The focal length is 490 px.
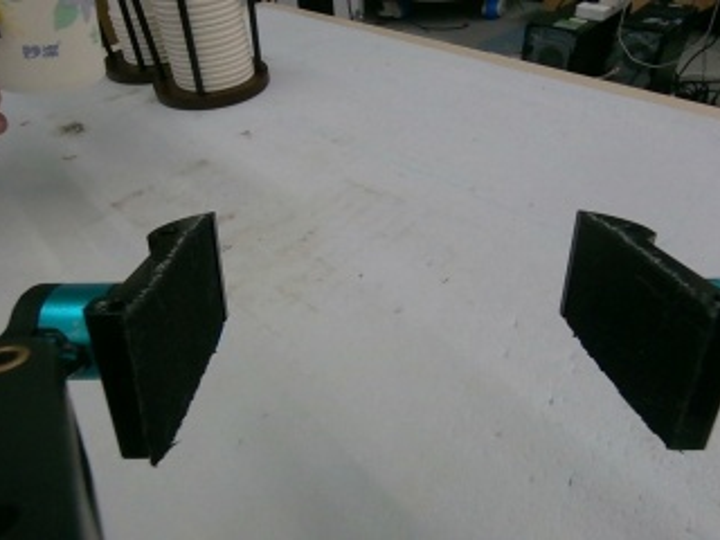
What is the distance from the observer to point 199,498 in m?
0.177

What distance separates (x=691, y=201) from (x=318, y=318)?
23.7 centimetres

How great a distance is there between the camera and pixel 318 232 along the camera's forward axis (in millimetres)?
290

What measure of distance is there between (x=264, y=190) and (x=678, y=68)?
5.668 feet

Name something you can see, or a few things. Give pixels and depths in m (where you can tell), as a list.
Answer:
- black wire rack (210, 43)
- cup (48, 39): 0.219 m

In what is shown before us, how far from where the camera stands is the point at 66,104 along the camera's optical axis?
0.451 metres

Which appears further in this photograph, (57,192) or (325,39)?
(325,39)

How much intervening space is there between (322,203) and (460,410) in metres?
0.164

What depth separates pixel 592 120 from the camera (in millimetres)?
379

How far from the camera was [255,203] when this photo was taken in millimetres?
316

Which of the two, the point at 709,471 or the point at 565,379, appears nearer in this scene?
the point at 709,471

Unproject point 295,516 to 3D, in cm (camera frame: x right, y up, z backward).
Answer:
(-2.2, -8.7, -17.1)

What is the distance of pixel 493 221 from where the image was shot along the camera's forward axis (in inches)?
11.39

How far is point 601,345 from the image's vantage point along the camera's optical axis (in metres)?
0.099

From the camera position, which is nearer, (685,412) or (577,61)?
(685,412)

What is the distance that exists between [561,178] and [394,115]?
0.146m

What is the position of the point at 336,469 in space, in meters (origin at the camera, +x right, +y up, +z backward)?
(-0.009, -0.074, -0.183)

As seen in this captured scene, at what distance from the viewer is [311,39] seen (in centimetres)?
55.5
